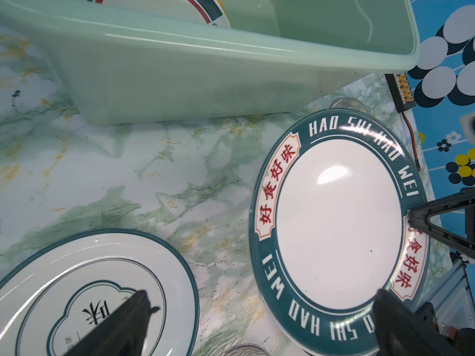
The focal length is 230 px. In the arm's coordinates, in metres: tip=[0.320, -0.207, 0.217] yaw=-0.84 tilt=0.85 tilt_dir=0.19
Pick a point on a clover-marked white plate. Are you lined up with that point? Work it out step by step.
Clover-marked white plate: at (59, 294)
Where the gripper would land if it went straight down: (169, 256)
Gap right in the image: about -0.093 m
Gap up in the image: about -0.027 m
Image right, in the arm's axes = (cos(yaw), sin(yaw)) = (cos(-0.84), sin(-0.84)) = (0.667, -0.745)
Image up, in the arm's axes = (-sin(yaw), cos(yaw)) = (0.745, 0.667)
Move = gap right * image right + gap up * image up = -0.093 * (0.667, -0.745) + (-0.027) * (0.745, 0.667) = (-0.082, 0.051) m
New position = tip + move = (0.320, -0.207) + (-0.082, 0.051) = (0.238, -0.156) m
Distance to move = sqrt((-0.082)^2 + 0.051^2) = 0.097 m
Lined up (within 0.02 m)? 0.097 >= 0.02, so no
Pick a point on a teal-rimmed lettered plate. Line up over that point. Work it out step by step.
Teal-rimmed lettered plate: at (335, 243)
Where the gripper would land if it went straight down: (169, 256)
Gap right in the image: about 0.108 m
Gap up in the image: about 0.015 m
Image right, in the arm's axes = (cos(yaw), sin(yaw)) = (cos(-0.84), sin(-0.84)) = (0.667, -0.745)
Image up, in the arm's axes = (-sin(yaw), cos(yaw)) = (0.745, 0.667)
Move = gap right * image right + gap up * image up = 0.108 * (0.667, -0.745) + 0.015 * (0.745, 0.667) = (0.083, -0.070) m
New position = tip + move = (0.320, -0.207) + (0.083, -0.070) = (0.403, -0.277) m
Distance to move = sqrt(0.083^2 + (-0.070)^2) = 0.109 m
Lined up before moving (within 0.02 m)? 0.109 >= 0.02, so no
